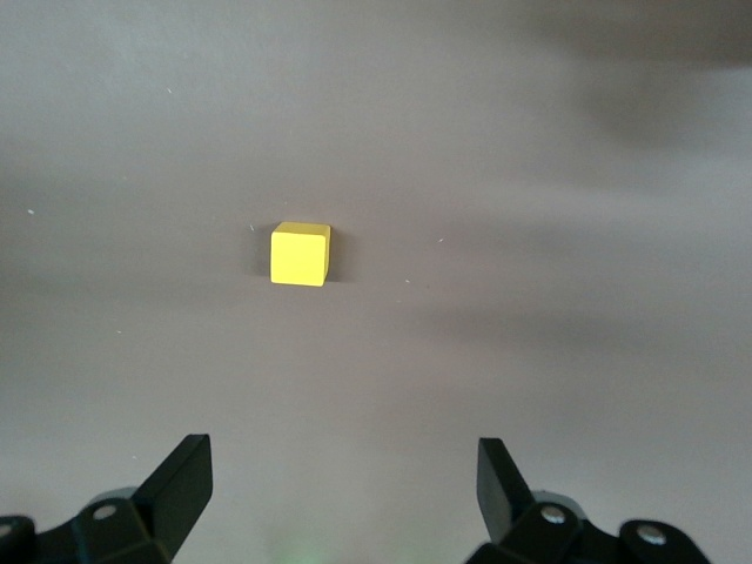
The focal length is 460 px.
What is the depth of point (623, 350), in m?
0.509
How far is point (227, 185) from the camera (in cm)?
44.6
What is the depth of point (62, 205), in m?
0.451
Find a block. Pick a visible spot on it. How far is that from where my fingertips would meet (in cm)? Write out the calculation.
Where the fingertips would meet: at (349, 449), depth ≈ 16.4 cm
Block: at (299, 243), depth ≈ 41.4 cm
Ahead = object depth - fingertip depth = 41.4 - 16.4 = 25.0 cm
Right of the fingertips ≈ -6.2 cm
Down from the fingertips ≈ -9.6 cm
Straight-line distance = √(ahead² + right² + down²) = √(25.0² + (-6.2)² + (-9.6)²) = 27.5 cm
